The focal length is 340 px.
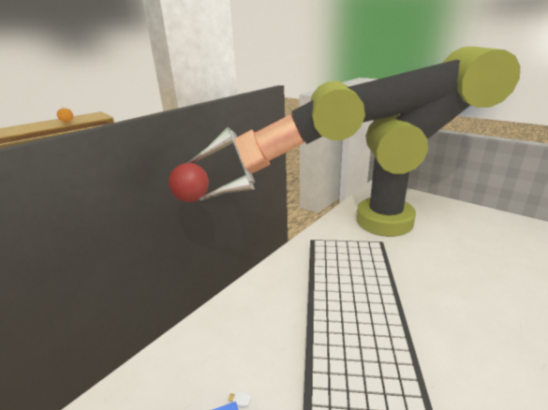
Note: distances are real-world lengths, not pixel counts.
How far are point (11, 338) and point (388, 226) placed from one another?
69.3 centimetres

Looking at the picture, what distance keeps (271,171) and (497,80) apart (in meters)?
0.625

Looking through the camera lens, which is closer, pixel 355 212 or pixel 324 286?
pixel 324 286

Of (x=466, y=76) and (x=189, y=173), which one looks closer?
(x=466, y=76)

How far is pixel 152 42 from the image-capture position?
1.771 m

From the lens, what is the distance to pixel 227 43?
197.9 cm

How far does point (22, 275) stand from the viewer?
1.888 feet

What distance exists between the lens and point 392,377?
372mm

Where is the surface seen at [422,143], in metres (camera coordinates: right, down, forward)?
(0.246, -0.101, 0.566)

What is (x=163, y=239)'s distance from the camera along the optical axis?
78.5 cm

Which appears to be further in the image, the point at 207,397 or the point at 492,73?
the point at 492,73

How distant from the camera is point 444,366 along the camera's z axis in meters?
0.399

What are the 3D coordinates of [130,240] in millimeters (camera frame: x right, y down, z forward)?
(-302, 74, 719)

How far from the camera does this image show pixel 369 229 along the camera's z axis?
0.653 m

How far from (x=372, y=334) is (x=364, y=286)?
91mm

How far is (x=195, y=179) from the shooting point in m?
0.626

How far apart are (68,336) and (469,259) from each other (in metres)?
0.757
